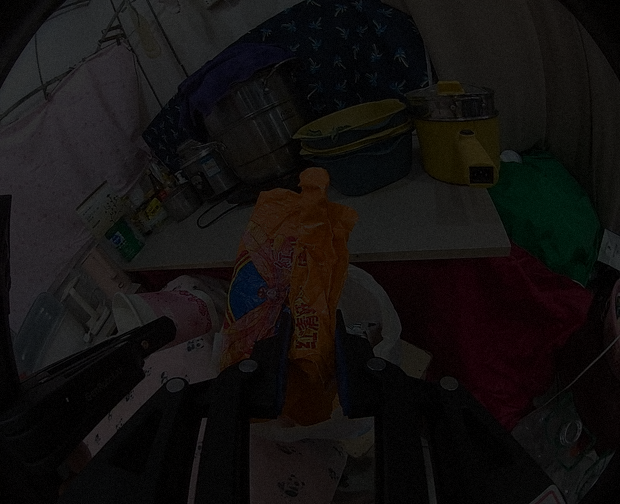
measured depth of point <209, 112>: 395 mm.
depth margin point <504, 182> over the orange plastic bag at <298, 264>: 236 mm.
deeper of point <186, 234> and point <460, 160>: Point <186, 234>.
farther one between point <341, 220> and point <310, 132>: Point <310, 132>.
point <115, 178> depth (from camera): 914 mm.
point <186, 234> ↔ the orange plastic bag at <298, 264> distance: 725 mm.
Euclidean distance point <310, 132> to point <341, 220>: 434 mm.
